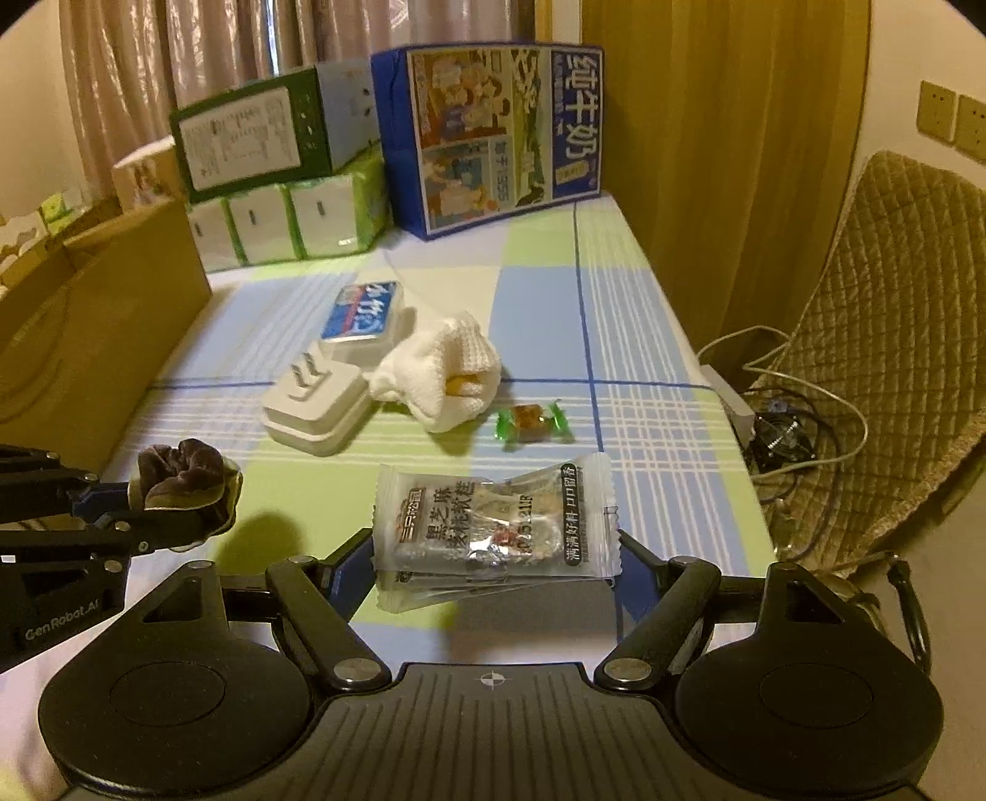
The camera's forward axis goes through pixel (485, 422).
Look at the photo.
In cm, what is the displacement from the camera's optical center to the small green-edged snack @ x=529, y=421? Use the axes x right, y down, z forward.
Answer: (2.1, -0.2, 26.8)
